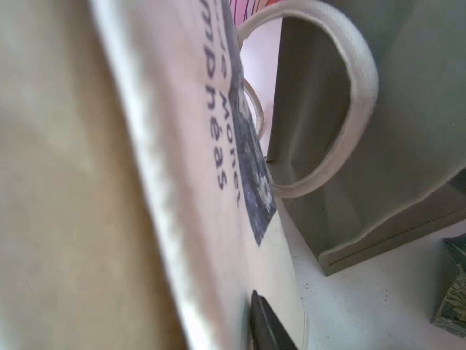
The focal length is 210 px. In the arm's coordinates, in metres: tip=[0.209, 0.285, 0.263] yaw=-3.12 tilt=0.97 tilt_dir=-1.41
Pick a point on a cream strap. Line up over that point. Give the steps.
Cream strap: at (355, 58)
Going straight down, the gripper lands at: (249, 311)
Offset right in the image ≈ 0.090 m
Offset up in the image ≈ 0.128 m
Image right, in the arm's axes = (cos(yaw), sin(yaw)) = (cos(-3.12), sin(-3.12)) = (-1.000, -0.022)
Image up, in the arm's axes = (-sin(yaw), cos(yaw)) = (0.022, -1.000)
Move = offset right × image right + offset up × image up = 0.090 × (-1.000, -0.022) + 0.128 × (0.022, -1.000) = (-0.087, -0.130) m
New position = tip + move = (0.209, 0.285) + (-0.087, -0.130) = (0.122, 0.155) m
Distance to move = √((-0.087)² + (-0.130)²) = 0.156 m
Lined up before the move (within 0.02 m)? 0.156 ≥ 0.02, so no
